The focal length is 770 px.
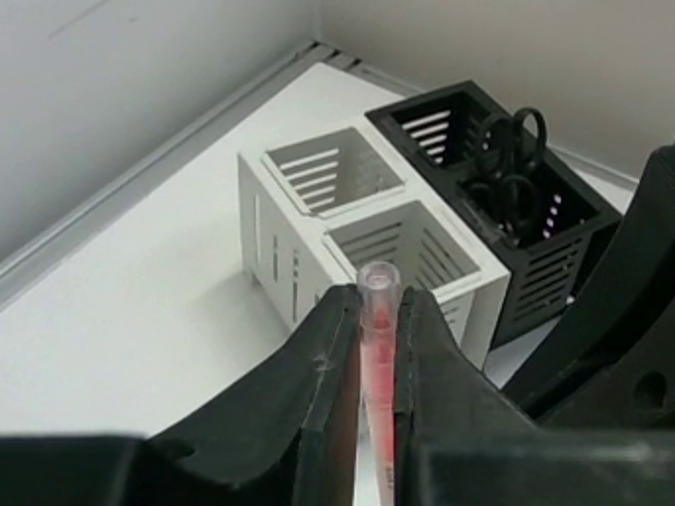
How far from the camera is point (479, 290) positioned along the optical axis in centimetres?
49.2

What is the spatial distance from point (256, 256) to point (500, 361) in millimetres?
206

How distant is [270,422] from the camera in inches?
3.33

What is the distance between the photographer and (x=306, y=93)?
82.5cm

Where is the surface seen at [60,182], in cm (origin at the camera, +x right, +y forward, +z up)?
(-24.5, 70.5, 6.4)

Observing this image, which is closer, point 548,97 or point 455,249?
point 455,249

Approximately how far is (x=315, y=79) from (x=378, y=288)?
73.7cm

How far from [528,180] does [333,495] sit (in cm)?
47.9

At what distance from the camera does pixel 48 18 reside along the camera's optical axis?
24.38 inches

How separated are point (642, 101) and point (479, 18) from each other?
194 millimetres

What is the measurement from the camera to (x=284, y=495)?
2.56 inches

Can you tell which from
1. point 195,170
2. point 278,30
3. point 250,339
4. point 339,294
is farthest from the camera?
point 278,30

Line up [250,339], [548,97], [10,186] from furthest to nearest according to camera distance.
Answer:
1. [548,97]
2. [10,186]
3. [250,339]

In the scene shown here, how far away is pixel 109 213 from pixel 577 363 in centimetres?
58.6

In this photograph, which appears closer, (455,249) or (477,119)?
(455,249)

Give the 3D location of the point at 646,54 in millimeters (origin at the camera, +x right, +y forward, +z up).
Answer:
(306, 729, 197)

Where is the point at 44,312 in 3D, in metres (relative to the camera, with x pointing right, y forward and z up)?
(-0.223, 0.612, -0.045)

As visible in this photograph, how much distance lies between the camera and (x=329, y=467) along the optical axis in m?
0.094

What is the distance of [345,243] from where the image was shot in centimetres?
52.5

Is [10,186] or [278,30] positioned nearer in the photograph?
[10,186]

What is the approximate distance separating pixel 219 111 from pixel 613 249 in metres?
0.681

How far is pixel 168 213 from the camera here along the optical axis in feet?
2.264

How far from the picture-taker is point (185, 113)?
2.653 feet
